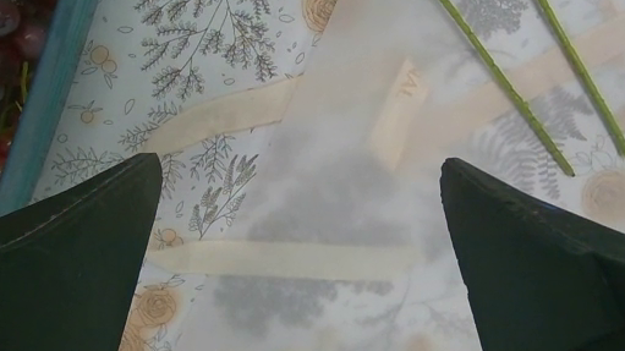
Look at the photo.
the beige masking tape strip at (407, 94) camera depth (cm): 32.4
